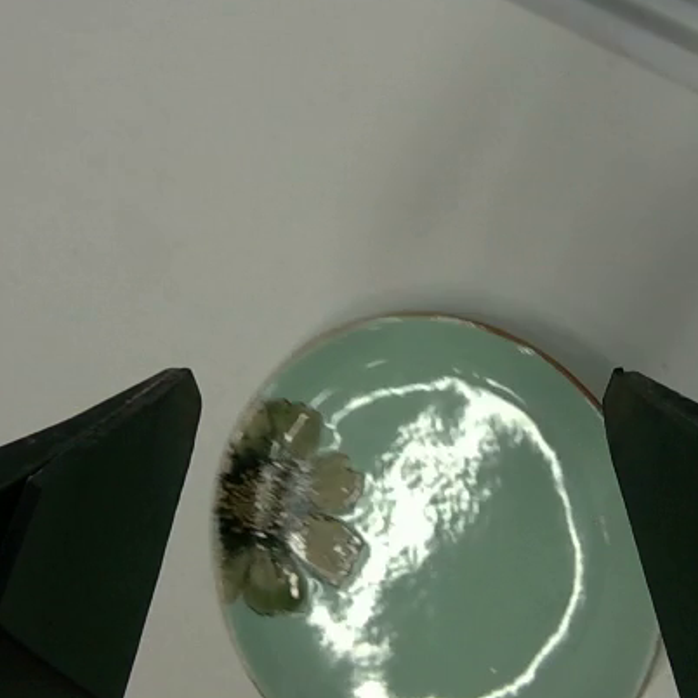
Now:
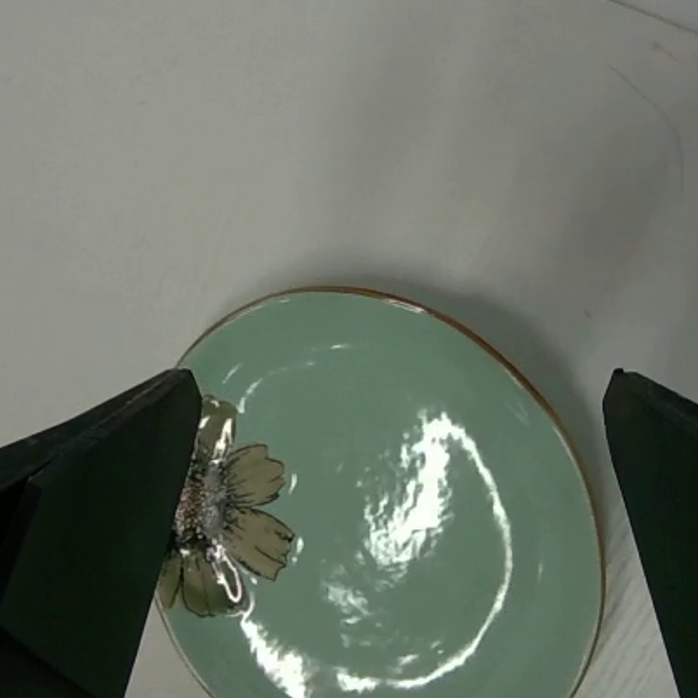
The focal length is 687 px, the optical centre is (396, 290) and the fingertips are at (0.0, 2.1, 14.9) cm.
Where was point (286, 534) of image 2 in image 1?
[355, 542]
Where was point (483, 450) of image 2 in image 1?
[561, 472]
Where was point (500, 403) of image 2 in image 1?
[580, 430]
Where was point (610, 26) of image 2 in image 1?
out of view
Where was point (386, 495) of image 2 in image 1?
[458, 511]
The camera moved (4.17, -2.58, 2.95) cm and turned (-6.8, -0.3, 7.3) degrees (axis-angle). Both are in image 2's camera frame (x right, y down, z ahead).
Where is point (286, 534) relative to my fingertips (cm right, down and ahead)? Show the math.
Match in image 1: (355, 542)
Lens distortion: small
Without the rotation = (355, 542) rotated by (6.8, 0.3, -7.3) degrees = (386, 456)
Disparity in x = 386 - 286 = 100 px
Pixels from centre = 386 - 396 = -10 px
Depth = (focal length * move right - pixels from centre * move ahead) / disparity = (687 * 4.17 - (-10) * 2.95) / 100 = (2864.79 - (-29.5)) / 100 = 2894.29 / 100 = 28.9 cm
Right of the camera = (x - centre x) * depth / focal length = (286 - 396) * 28.9 / 687 = -4.6 cm
Down from the camera = (y - centre y) * depth / focal length = (534 - 290) * 28.9 / 687 = 10.3 cm
From the fingertips = (right, down, depth) - fingertips = (-4.6, 10.3, 28.9) - (0.0, 2.1, 14.9) = (-4.6, 8.2, 14.0) cm
Would the fingertips close on that exact spot? no
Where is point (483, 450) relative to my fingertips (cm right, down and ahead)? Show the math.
Match in image 1: (561, 472)
Lens distortion: small
Without the rotation = (561, 472) rotated by (6.8, 0.3, -7.3) degrees = (577, 365)
Disparity in x = 577 - 483 = 94 px
Pixels from centre = 577 - 396 = 181 px
Depth = (focal length * move right - pixels from centre * move ahead) / disparity = (687 * 4.17 - 181 * 2.95) / 94 = (2864.79 - 533.95) / 94 = 2330.84 / 94 = 24.8 cm
Right of the camera = (x - centre x) * depth / focal length = (483 - 396) * 24.8 / 687 = 3.1 cm
Down from the camera = (y - centre y) * depth / focal length = (450 - 290) * 24.8 / 687 = 5.8 cm
From the fingertips = (right, down, depth) - fingertips = (3.1, 5.8, 24.8) - (0.0, 2.1, 14.9) = (3.1, 3.7, 9.9) cm
Would the fingertips close on that exact spot? no
